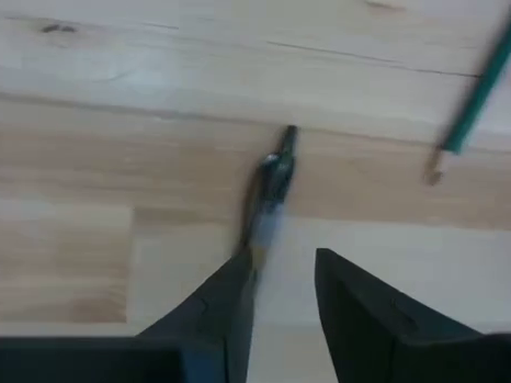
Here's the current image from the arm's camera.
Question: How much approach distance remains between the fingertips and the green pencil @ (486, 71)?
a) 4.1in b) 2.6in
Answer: b

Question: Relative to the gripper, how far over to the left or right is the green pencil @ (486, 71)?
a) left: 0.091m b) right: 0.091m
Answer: b

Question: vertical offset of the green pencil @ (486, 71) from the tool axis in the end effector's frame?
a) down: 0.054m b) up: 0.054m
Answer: b

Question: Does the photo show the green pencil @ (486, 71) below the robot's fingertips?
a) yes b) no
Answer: b

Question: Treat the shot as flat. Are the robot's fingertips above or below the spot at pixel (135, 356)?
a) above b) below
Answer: a

